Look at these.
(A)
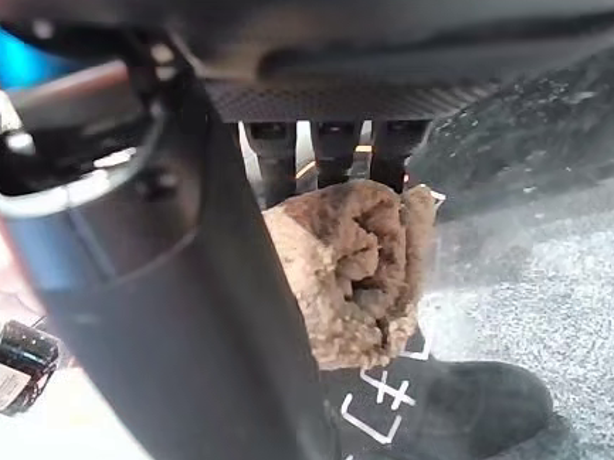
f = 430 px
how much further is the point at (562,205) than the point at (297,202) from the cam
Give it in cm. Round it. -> 3 centimetres
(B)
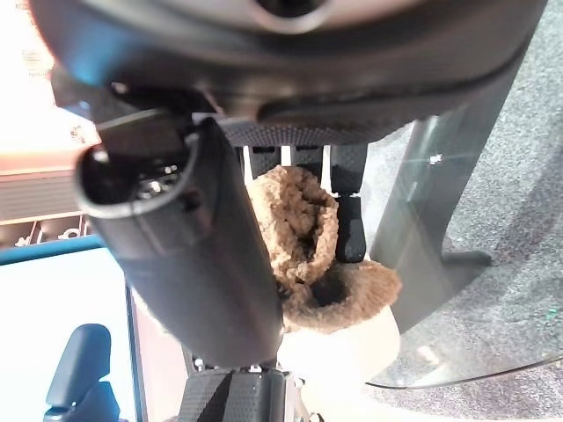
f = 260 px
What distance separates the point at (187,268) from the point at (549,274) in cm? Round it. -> 24 centimetres
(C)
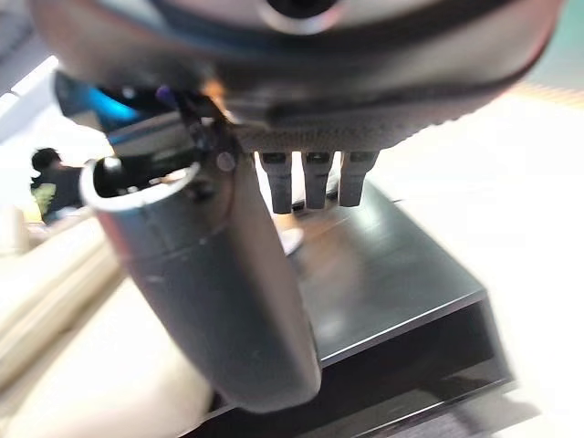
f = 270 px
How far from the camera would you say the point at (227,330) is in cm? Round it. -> 6 centimetres
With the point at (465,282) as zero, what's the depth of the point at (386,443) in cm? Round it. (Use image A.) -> -2 centimetres
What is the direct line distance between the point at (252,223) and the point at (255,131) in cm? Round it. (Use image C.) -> 3 centimetres
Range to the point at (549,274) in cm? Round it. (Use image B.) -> 18 centimetres
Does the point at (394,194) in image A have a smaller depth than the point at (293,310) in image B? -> Nope
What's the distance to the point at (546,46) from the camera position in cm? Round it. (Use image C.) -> 5 centimetres
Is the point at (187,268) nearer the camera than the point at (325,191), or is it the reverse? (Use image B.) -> The point at (187,268)
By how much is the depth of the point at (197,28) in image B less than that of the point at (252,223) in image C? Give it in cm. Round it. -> 2 centimetres
